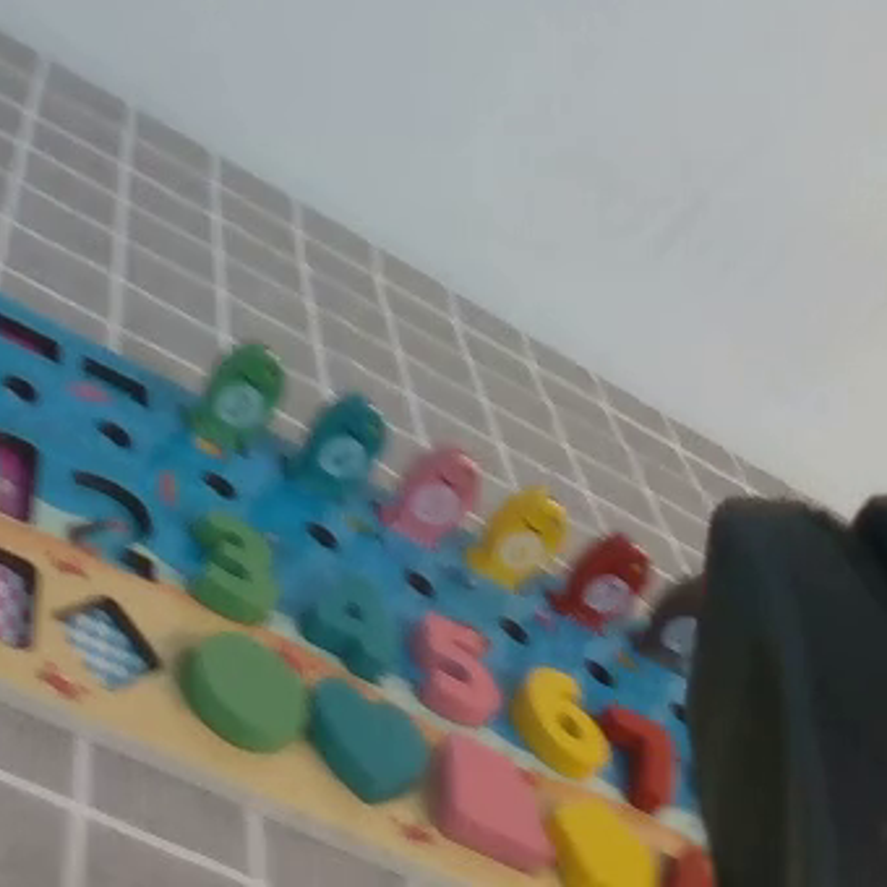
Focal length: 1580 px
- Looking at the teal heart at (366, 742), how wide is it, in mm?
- approximately 33 mm
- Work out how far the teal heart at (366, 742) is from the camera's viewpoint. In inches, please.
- approximately 15.9 in
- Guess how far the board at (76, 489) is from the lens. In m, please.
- approximately 0.442 m
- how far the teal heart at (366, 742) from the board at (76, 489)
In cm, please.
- approximately 10.5 cm
